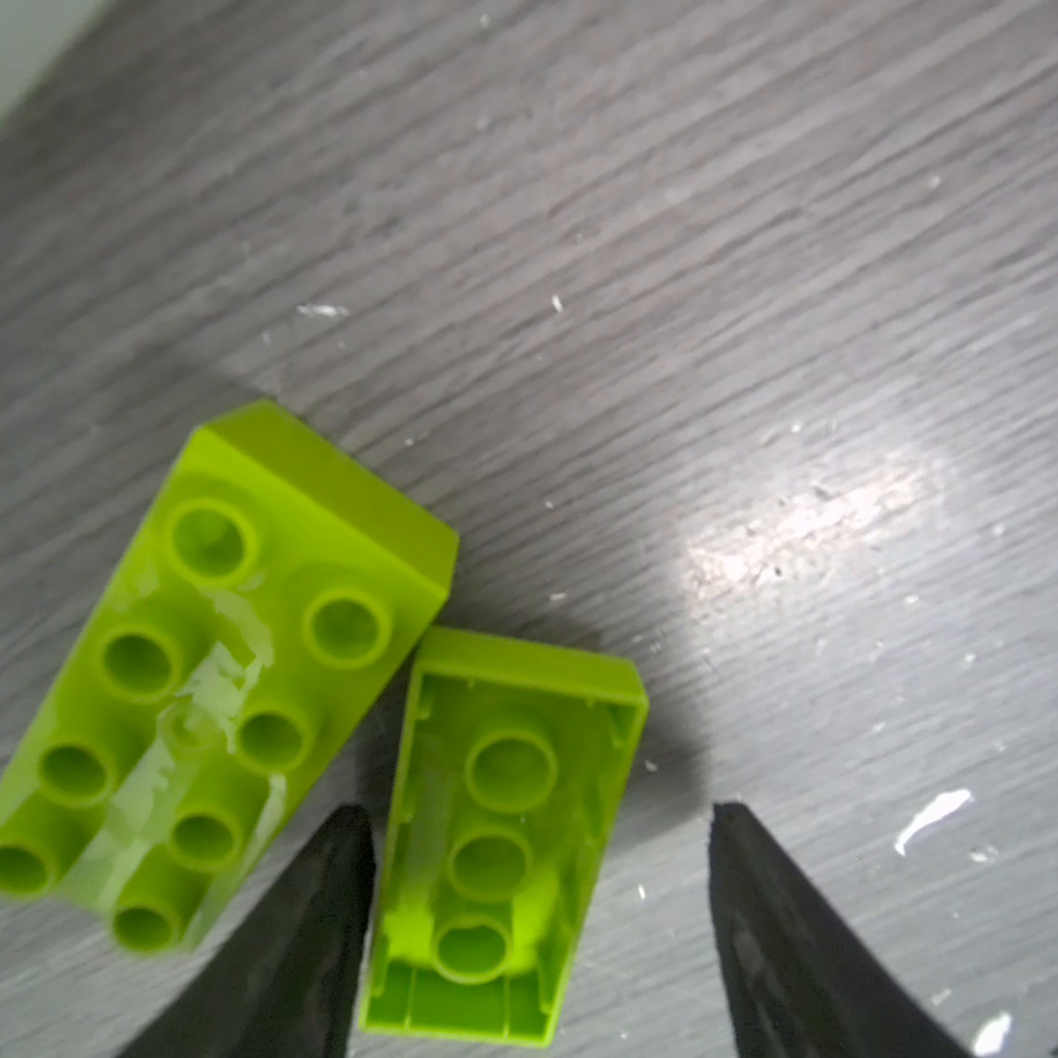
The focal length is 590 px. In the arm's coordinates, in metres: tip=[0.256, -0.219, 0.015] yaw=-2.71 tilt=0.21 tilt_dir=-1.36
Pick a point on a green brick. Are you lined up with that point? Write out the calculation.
Green brick: pixel (275, 592)
Going straight down, the gripper lands at: (529, 846)
Gap right in the picture ≈ -0.029 m
Gap up in the picture ≈ 0.047 m
Picture right, in the arm's axes = (cos(yaw), sin(yaw)) = (cos(-2.71), sin(-2.71)) = (-0.908, -0.418)
Picture up, in the arm's axes = (-sin(yaw), cos(yaw)) = (0.418, -0.908)
Move = gap right · picture right + gap up · picture up = -0.029 · (-0.908, -0.418) + 0.047 · (0.418, -0.908) = (0.046, -0.031) m
New position = tip + move = (0.256, -0.219) + (0.046, -0.031) = (0.302, -0.250) m
Length of the move = √(0.046² + (-0.031)²) = 0.055 m
Lined up (within 0.02 m)? 0.055 ≥ 0.02, so no
